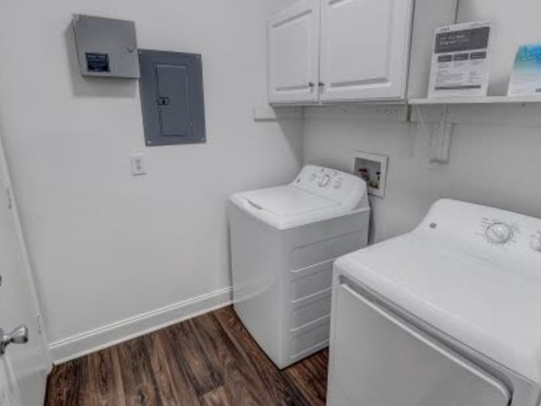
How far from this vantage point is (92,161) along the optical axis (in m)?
1.89

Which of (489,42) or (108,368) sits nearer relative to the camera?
(489,42)

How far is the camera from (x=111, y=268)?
6.88 feet

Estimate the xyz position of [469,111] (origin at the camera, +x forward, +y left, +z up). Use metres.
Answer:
(1.33, -0.87, 0.40)

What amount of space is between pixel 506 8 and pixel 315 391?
195cm

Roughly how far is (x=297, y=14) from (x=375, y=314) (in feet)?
5.21

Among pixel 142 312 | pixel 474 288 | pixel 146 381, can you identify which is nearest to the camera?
pixel 474 288

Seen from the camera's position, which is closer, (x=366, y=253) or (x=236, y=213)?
(x=366, y=253)

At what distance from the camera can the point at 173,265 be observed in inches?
89.2

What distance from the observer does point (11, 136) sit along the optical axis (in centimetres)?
170

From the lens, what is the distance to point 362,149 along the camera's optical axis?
1.96m

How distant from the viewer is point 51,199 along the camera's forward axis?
1.86 metres

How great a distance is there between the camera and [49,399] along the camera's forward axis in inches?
73.5

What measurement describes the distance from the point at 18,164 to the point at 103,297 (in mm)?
851

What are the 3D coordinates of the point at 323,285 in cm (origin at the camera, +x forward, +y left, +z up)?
(187, -31, -47)

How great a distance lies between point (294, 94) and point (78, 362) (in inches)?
77.9

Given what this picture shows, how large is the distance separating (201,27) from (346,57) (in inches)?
37.0

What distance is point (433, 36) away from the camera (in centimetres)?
126

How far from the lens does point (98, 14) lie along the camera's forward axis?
1724 mm

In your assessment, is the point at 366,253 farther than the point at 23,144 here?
No

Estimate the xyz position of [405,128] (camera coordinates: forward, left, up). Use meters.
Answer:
(1.65, -0.72, 0.39)

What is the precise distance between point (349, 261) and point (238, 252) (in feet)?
3.49

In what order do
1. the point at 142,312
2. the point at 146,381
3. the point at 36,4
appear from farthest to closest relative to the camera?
the point at 142,312
the point at 146,381
the point at 36,4
